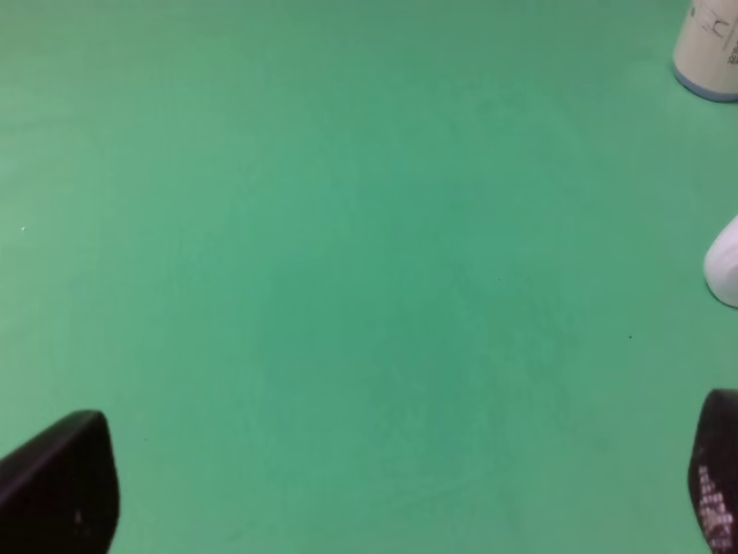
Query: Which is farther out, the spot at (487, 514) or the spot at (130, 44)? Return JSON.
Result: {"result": "spot at (130, 44)"}
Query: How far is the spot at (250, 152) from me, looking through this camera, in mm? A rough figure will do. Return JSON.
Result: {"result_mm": 468}
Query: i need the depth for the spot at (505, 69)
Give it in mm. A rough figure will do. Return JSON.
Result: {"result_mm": 506}
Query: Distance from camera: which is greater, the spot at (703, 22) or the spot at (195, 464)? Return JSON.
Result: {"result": "spot at (703, 22)"}
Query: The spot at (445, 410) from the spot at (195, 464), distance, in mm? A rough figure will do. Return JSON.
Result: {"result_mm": 129}
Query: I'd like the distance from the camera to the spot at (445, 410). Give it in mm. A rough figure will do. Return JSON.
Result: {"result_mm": 365}
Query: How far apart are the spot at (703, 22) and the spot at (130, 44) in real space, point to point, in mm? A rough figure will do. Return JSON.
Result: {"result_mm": 400}
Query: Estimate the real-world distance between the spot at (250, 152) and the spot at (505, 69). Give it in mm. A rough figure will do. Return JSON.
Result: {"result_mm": 193}
